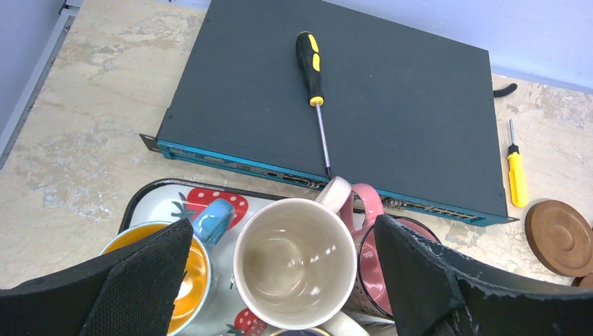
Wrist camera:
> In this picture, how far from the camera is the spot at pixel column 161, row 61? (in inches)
16.3
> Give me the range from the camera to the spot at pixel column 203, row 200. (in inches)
13.8
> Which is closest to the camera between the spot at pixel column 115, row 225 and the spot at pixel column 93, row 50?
spot at pixel column 115, row 225
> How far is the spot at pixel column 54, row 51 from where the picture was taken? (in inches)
15.8
